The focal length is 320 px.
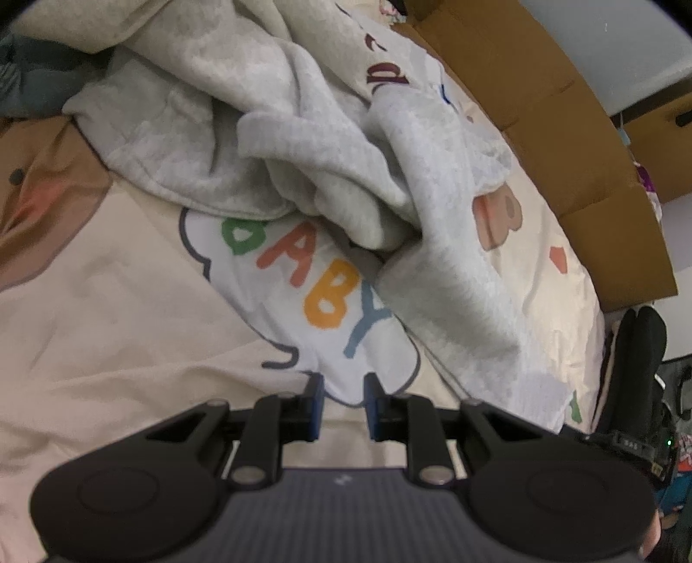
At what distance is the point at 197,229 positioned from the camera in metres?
0.156

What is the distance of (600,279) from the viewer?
503 millimetres

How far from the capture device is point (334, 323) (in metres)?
0.183

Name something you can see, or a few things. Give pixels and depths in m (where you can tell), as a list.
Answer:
- light grey sweatshirt (329,143): 0.131 m
- cream bedsheet (108,312): 0.120 m
- black chair (636,364)

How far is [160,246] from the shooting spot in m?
0.141

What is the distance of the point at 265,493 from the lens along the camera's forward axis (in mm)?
53

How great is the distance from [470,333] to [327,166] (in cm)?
13.9

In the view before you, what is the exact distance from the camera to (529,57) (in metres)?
0.382

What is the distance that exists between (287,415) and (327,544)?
0.175 ft

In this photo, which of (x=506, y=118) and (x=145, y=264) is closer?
(x=145, y=264)

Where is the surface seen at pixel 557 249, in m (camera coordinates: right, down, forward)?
(0.357, -0.080, 0.442)

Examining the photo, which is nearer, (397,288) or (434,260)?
(434,260)

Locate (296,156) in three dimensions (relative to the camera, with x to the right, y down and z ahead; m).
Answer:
(-0.021, -0.062, 0.130)

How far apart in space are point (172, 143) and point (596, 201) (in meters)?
0.655

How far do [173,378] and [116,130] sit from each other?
145 millimetres

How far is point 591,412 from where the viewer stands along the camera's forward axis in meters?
0.384

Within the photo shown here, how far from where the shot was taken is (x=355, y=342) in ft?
0.613

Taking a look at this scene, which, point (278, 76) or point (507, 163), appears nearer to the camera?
point (278, 76)
